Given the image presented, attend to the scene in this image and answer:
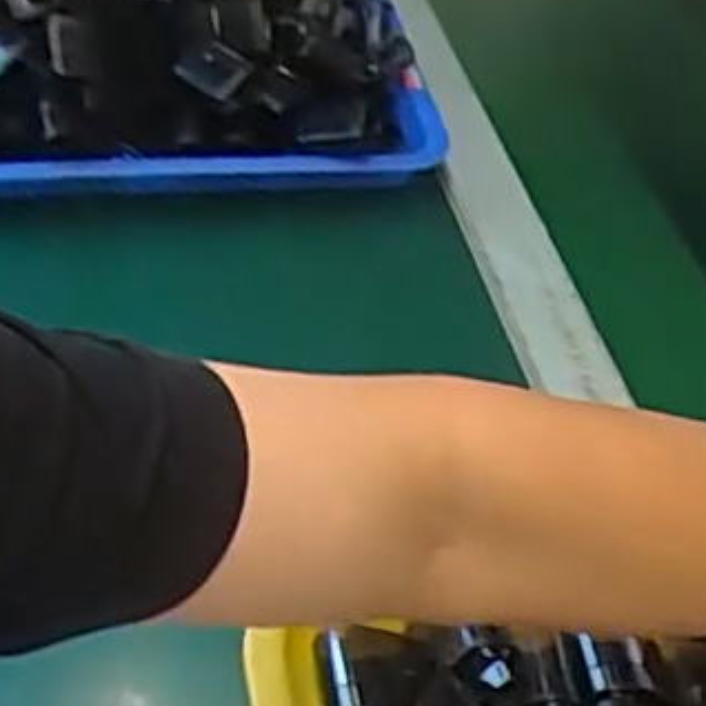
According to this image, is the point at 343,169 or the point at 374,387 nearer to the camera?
the point at 374,387

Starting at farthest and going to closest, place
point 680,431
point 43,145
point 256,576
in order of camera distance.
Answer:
point 43,145, point 680,431, point 256,576

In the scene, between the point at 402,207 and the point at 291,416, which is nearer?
the point at 291,416

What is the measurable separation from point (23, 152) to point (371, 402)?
0.445 meters

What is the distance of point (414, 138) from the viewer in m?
0.829

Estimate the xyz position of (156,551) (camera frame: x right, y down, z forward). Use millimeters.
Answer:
(-50, 51, 326)

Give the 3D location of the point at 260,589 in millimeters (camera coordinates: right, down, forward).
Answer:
(-26, 66, 356)

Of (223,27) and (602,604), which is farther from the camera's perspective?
(223,27)

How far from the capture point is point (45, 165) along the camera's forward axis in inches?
29.41

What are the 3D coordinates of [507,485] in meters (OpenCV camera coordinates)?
(0.045, 0.038, 0.370)

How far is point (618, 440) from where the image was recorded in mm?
380

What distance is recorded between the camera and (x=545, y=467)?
372 millimetres

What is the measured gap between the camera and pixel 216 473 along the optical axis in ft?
1.076

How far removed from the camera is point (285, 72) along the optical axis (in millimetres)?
799

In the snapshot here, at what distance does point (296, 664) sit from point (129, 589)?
5.86 inches

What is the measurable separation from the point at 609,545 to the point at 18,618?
0.561 feet

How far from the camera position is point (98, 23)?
0.777 meters

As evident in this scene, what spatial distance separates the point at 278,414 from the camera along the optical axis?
35.9 centimetres

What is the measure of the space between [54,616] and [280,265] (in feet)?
1.441

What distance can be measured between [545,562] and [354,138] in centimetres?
44.2

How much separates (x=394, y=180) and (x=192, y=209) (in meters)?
0.123

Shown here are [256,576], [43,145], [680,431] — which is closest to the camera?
[256,576]

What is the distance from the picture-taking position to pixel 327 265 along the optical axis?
2.490ft
